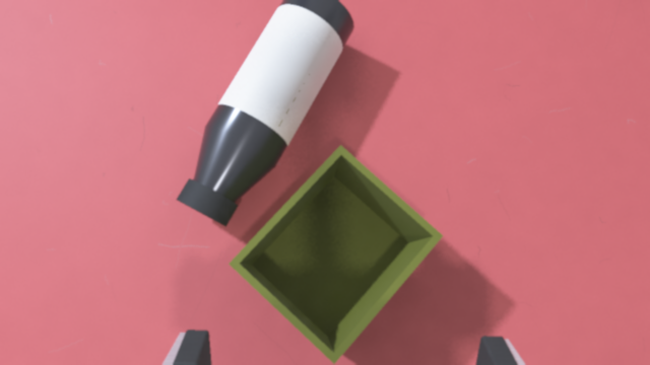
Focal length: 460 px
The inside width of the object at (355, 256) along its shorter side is 5.8 centimeters.
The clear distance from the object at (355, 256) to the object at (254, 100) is 1.9 centimeters.
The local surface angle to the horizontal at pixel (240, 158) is 29°.
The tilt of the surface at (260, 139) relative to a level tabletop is 32°.
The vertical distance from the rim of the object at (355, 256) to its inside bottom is 5.1 centimeters.
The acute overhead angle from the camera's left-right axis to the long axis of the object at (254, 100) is 62°.
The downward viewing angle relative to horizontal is 79°.
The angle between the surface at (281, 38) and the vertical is 75°.
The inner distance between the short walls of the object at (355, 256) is 7.0 centimeters.
